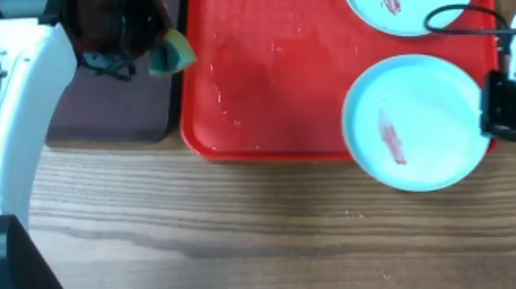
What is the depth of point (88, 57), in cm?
74.9
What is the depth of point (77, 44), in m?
0.584
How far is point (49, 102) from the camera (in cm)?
53.4
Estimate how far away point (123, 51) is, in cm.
73.5
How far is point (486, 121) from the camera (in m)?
0.786
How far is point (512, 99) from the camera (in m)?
0.788
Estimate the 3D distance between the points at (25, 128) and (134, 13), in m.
0.262
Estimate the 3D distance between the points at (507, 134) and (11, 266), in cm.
54.7
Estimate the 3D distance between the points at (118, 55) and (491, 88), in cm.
40.3
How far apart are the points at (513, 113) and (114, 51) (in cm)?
42.8
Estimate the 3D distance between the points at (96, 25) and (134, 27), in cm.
10.9
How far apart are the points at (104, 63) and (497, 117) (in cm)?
42.3
